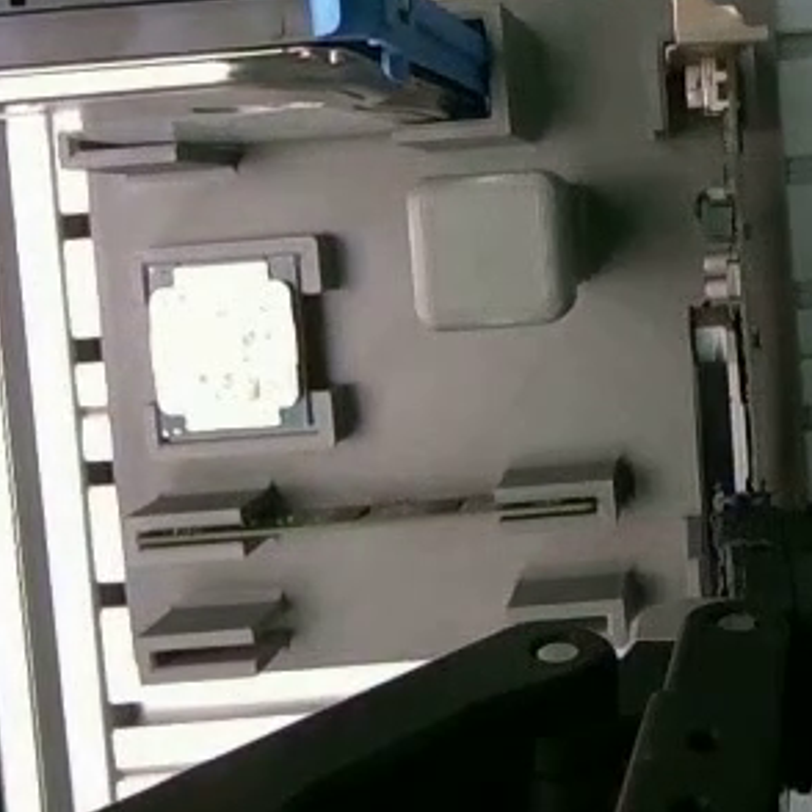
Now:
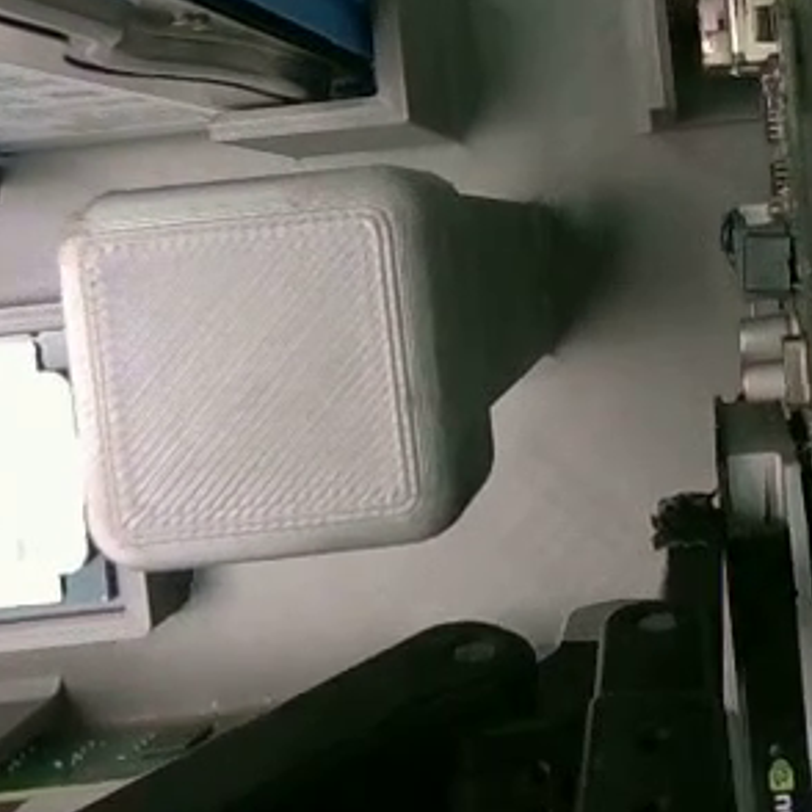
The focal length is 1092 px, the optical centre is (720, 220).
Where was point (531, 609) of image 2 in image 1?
[571, 444]
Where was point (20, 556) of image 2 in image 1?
[256, 396]
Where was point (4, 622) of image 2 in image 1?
[242, 437]
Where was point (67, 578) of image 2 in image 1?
[284, 411]
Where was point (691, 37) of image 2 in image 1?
[680, 87]
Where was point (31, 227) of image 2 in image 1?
[258, 190]
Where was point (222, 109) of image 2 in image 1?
[400, 123]
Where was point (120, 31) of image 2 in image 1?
[386, 94]
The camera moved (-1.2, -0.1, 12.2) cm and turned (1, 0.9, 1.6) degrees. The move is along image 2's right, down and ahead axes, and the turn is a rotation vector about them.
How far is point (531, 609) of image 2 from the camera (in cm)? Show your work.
Match in image 1: (571, 444)
Lens distortion: small
Without the rotation = (571, 444) rotated by (-1, -0.9, -1.6) degrees = (560, 469)
Shift in y = 469 - 609 = -140 px
Pixels from centre = 469 - 220 = 249 px
Depth = (focal length * move down - pixels from centre * move ahead) / shift = (1092 * (-0.1) - 249 * 12.2) / (-140) = (-109.2 - 3037.8) / (-140) = -3147 / (-140) = 22.5 cm
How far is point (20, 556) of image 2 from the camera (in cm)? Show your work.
Match in image 1: (256, 396)
Lens distortion: too large to triangulate
Depth by eye ≈ 20.3 cm
